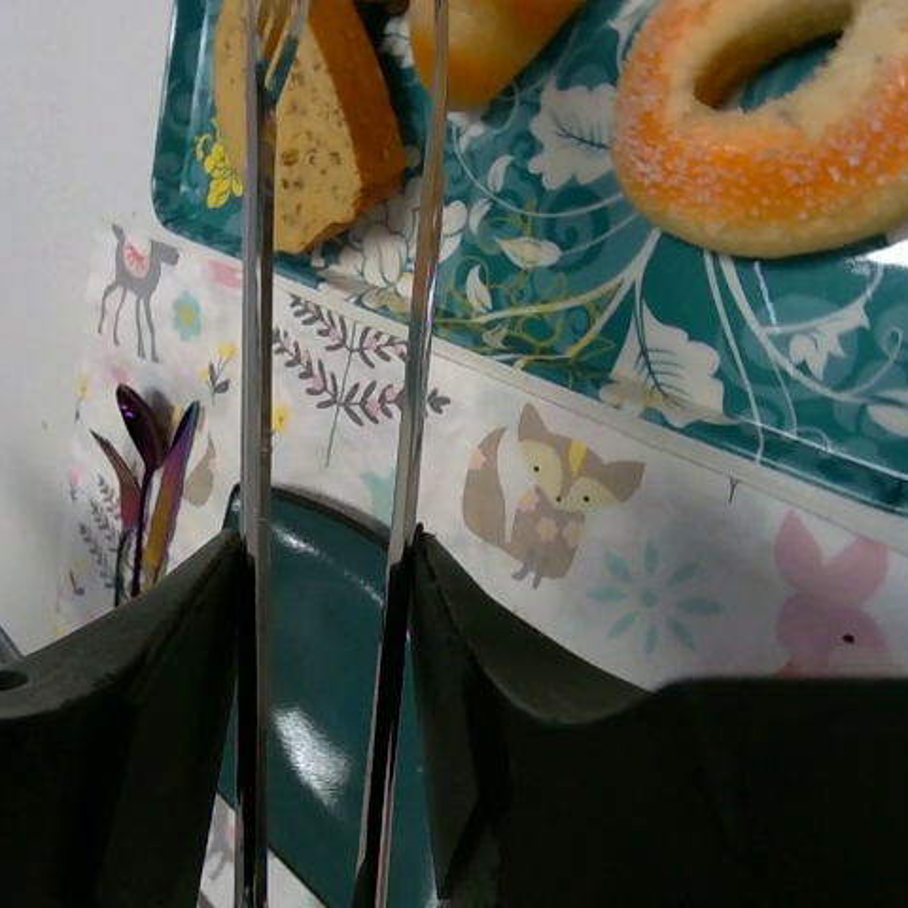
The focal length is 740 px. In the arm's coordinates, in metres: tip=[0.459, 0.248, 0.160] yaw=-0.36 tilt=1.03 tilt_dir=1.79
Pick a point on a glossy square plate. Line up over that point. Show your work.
Glossy square plate: pixel (816, 367)
Going straight down, the gripper lands at: (616, 490)
Offset right in the picture ≈ 0.058 m
Offset up in the picture ≈ 0.040 m
Picture right, in the arm's axes = (cos(yaw), sin(yaw)) = (cos(-0.36), sin(-0.36)) = (0.936, -0.352)
Picture up, in the arm's axes = (-sin(yaw), cos(yaw)) = (0.352, 0.936)
Move = offset right × picture right + offset up × picture up = 0.058 × (0.936, -0.352) + 0.040 × (0.352, 0.936) = (0.068, 0.017) m
Target = tip + move = (0.459, 0.248) + (0.068, 0.017) = (0.527, 0.265) m
Distance to move = √(0.068² + 0.017²) = 0.070 m
Lined up before moving (within 0.02 m)? 0.070 ≥ 0.02, so no
